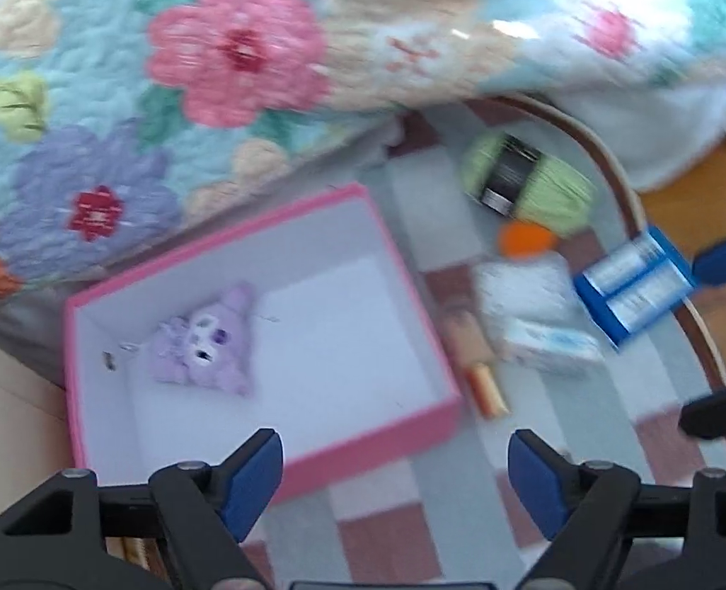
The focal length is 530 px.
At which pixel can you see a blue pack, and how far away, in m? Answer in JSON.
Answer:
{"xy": [635, 285], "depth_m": 0.442}

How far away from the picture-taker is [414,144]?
20.92 inches

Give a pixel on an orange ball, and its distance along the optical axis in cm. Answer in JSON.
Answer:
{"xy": [526, 236], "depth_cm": 45.9}

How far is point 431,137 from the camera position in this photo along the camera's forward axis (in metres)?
0.532

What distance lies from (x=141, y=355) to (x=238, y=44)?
30.3 cm

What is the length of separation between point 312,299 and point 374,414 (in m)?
0.126

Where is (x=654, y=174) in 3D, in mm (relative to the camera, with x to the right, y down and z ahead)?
(316, -135, 504)

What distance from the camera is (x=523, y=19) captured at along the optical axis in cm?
34.1

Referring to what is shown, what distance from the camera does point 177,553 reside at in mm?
68

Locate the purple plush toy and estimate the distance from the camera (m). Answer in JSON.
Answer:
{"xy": [206, 345], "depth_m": 0.444}

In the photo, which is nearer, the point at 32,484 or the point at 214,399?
the point at 32,484

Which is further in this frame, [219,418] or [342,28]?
[219,418]

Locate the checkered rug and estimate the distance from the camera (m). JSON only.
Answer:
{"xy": [384, 537], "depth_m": 0.382}

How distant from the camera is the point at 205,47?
374mm

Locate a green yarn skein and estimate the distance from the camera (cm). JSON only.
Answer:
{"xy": [526, 180], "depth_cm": 44.4}

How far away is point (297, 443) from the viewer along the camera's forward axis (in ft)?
1.407

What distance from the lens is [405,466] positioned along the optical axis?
40.8cm

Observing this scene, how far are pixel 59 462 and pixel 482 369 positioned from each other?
355 millimetres

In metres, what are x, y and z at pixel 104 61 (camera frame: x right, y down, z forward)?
(-0.200, -0.180, 0.343)

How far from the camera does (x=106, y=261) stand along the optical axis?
1.342ft

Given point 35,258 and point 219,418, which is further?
point 219,418

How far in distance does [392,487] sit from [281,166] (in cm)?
28.8

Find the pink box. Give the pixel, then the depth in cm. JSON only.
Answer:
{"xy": [270, 331], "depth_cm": 48.4}
